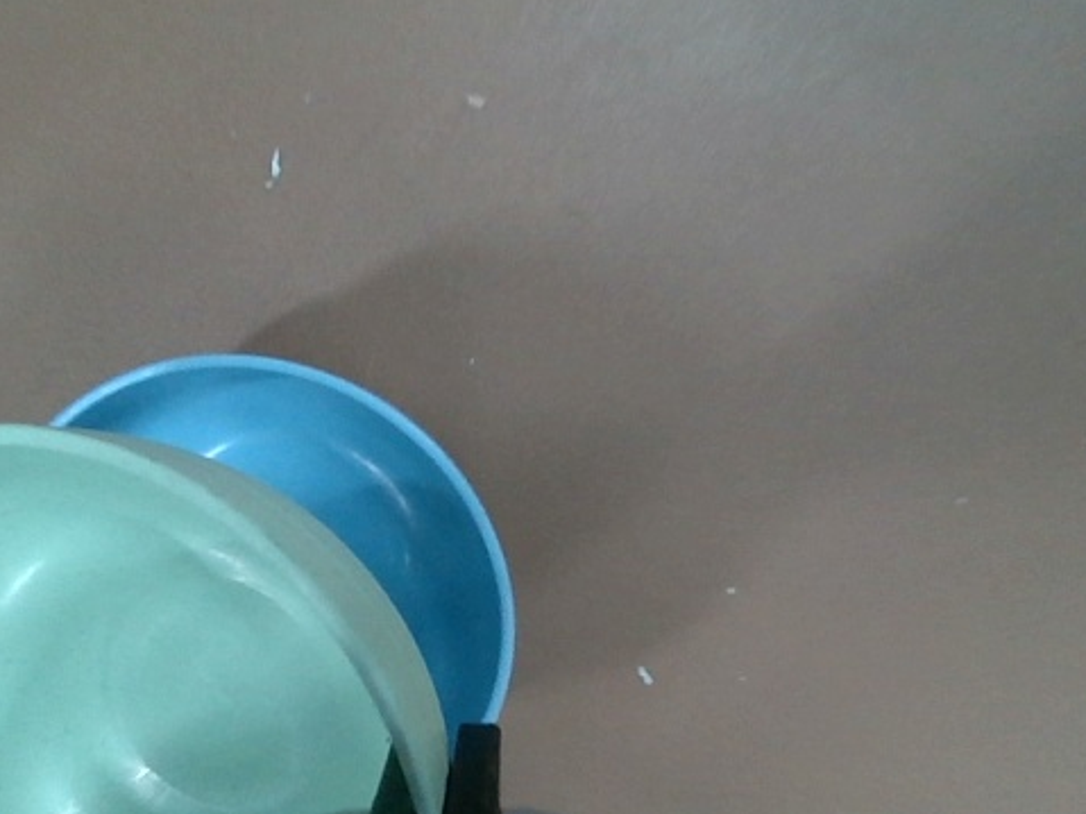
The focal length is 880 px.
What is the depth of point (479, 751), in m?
0.147
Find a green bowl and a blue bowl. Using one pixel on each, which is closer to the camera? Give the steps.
Green bowl: pixel (71, 699), depth: about 19.4 cm
Blue bowl: pixel (352, 504), depth: about 23.8 cm
Depths: 19.4 < 23.8
Closer to the camera: green bowl
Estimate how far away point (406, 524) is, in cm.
23.9
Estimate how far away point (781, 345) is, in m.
0.241
